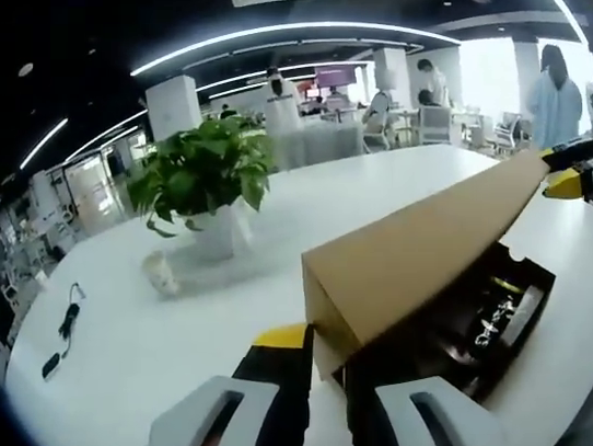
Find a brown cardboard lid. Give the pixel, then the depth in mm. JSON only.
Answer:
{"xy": [423, 247], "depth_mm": 89}

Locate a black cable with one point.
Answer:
[67, 323]

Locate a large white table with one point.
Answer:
(127,377)

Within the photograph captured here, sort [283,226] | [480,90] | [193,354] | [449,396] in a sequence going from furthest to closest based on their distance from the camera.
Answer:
[480,90], [283,226], [193,354], [449,396]

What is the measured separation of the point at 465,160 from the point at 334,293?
42.85 inches

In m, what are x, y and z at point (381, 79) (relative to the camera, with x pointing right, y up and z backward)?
(1.361, 2.448, -3.202)

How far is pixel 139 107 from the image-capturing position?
4127 mm

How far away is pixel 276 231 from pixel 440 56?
20.802 feet

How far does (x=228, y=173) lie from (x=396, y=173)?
2.032ft

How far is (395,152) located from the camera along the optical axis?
104.3 cm

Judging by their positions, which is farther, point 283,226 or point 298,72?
point 298,72

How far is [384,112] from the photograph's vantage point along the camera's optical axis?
2671 millimetres

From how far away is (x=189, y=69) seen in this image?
4.063 meters

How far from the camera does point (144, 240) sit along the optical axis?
28.62 inches

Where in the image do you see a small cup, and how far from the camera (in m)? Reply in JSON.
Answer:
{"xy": [160, 271], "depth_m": 0.409}

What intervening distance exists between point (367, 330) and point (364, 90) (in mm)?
5809

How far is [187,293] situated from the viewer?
1.432 ft

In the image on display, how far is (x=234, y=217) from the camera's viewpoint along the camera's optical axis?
49.3 cm

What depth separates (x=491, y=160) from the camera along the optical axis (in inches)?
30.59

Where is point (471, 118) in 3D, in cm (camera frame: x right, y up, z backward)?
(341.7, 214.0, -333.1)

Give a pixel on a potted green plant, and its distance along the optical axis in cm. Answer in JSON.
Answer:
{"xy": [206, 173], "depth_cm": 41.0}

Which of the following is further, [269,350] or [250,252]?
[250,252]
